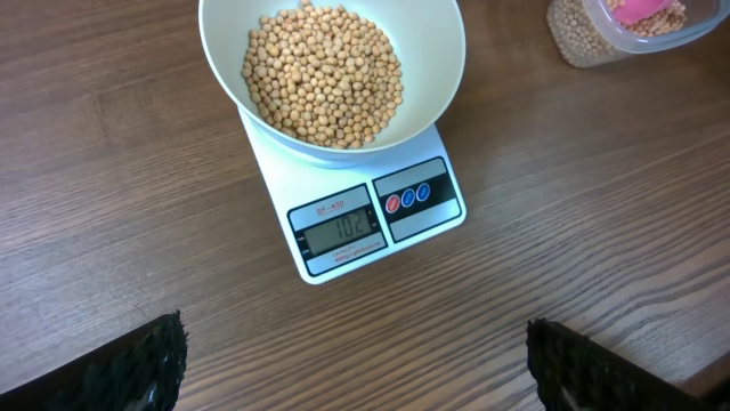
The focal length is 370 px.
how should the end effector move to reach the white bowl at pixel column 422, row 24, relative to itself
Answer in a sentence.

4.2 cm right, 7.3 cm up and 23.8 cm forward to get there.

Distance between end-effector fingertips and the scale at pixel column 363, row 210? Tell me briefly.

Looks like 20.6 cm.

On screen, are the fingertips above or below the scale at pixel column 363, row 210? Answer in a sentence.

The fingertips appear below the scale at pixel column 363, row 210 in the picture.

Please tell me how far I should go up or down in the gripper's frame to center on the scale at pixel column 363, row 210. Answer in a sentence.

For the arm to point straight at the scale at pixel column 363, row 210, its up/down shift in gripper coordinates is 6.3 cm down.

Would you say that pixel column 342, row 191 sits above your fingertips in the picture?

Yes.

